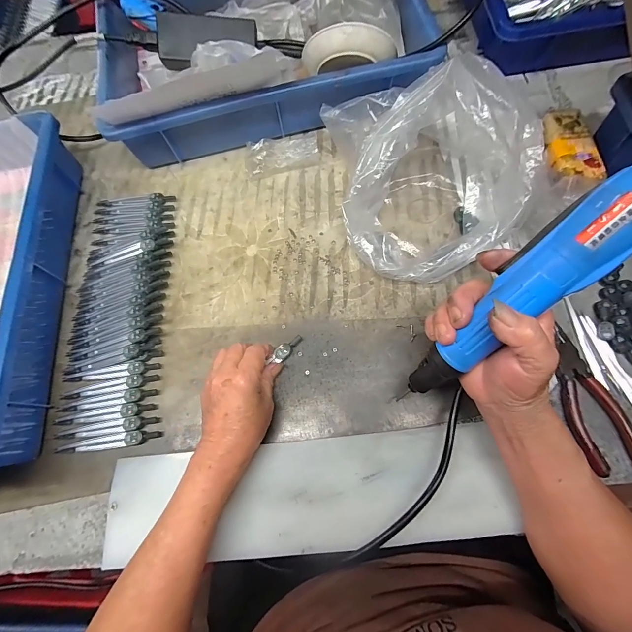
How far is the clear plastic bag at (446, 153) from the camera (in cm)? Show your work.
Edges: (342, 212), (542, 131)
True span ≈ 24.3 cm
Span in the image = sqrt((542 - 342)^2 + (212 - 131)^2) = 216 px
Focal length ≈ 320 px
Depth = focal length * true span / span in the image = 320 * 24.3 / 216 = 36.0 cm
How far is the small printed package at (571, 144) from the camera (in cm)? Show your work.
Edges: (558, 110), (587, 178)
True span ≈ 9.2 cm
Span in the image = sqrt((587 - 558)^2 + (178 - 110)^2) = 74 px
Depth = focal length * true span / span in the image = 320 * 9.2 / 74 = 39.8 cm
